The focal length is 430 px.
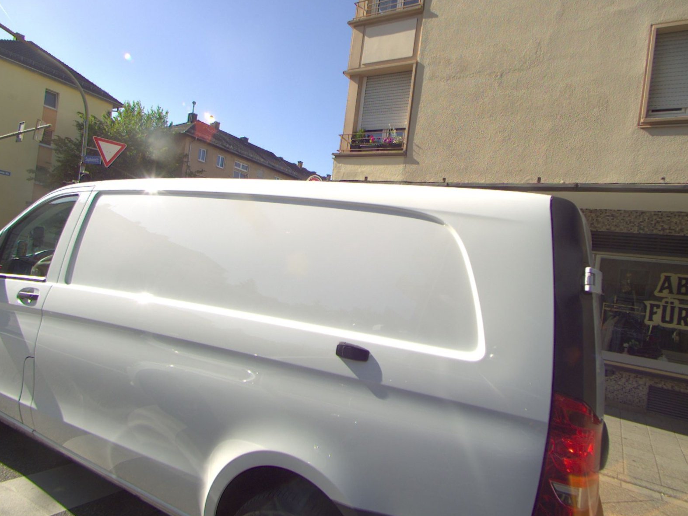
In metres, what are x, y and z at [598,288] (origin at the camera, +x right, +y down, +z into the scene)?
(0.67, 0.08, 1.13)

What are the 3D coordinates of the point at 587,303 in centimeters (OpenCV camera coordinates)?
(70, 13, 123)

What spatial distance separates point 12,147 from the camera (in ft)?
101

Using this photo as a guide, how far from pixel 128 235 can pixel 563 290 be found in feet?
7.05

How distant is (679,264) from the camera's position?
6.42 meters

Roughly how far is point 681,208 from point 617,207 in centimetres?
75

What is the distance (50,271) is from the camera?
2.49 m

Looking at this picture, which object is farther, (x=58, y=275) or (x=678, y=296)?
(x=678, y=296)

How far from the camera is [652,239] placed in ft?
20.6

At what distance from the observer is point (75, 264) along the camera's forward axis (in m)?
2.52

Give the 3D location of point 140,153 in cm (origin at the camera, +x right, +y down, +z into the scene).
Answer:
(-1461, -718, 3136)

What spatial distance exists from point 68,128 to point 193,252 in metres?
38.8

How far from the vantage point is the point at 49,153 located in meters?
32.7

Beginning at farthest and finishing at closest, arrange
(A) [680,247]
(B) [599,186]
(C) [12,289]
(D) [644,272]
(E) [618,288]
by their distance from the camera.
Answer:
(D) [644,272]
(A) [680,247]
(B) [599,186]
(C) [12,289]
(E) [618,288]

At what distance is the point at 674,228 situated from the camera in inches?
242

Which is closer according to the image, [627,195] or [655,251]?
[627,195]

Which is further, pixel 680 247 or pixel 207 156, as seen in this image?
pixel 207 156

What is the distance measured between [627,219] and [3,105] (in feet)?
123

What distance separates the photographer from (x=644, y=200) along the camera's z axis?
580cm

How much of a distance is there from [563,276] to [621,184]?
5.45m

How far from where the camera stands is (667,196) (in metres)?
5.49

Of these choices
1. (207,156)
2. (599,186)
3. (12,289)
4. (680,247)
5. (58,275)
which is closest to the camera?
(58,275)

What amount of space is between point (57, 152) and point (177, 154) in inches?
558
